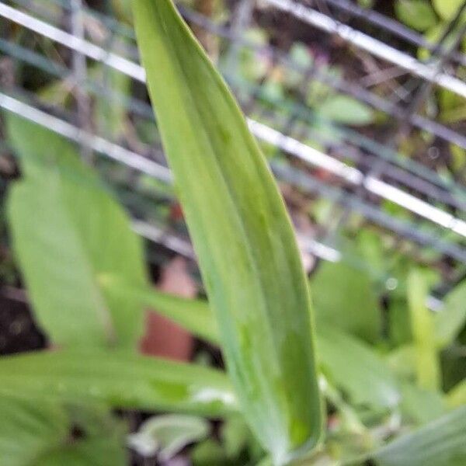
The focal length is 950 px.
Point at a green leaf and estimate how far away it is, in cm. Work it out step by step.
Pixel: (329, 347)
Endpoints: (106, 282), (397, 387)
Size in pixels = √((397 - 106)² + (387 - 282)²) = 309 px
Real size ≈ 10.5 cm
Depth = focal length × real size / size in pixels = 950 × 10.5 / 309 = 32.3 cm
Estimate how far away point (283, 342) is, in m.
0.24
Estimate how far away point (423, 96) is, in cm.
29.4
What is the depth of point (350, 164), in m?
0.35
